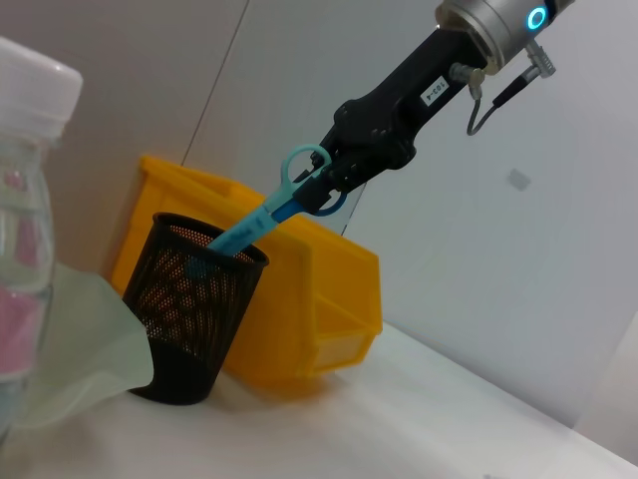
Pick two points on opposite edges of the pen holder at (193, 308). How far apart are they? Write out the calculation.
Actual size ≈ 13.1 cm
Edge pixels: (150, 399), (215, 227)
Size in pixels = √((215 − 150)² + (399 − 227)²) = 184 px
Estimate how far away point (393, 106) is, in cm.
36.1
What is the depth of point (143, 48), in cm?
47.2
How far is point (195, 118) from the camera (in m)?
0.555
